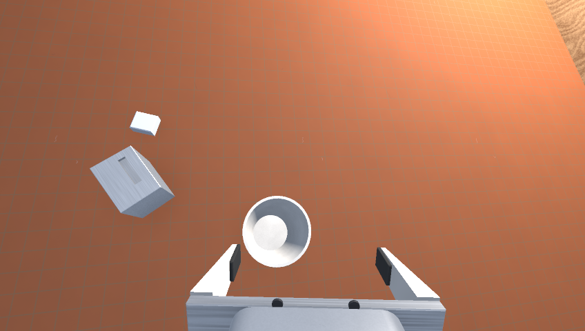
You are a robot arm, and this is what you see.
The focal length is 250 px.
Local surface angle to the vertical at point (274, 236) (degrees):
90 deg
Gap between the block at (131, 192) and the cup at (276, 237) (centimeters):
10.4 centimeters
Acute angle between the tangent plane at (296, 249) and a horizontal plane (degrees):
81 deg
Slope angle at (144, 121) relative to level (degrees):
0 deg
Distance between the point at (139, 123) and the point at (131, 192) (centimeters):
11.9 centimeters
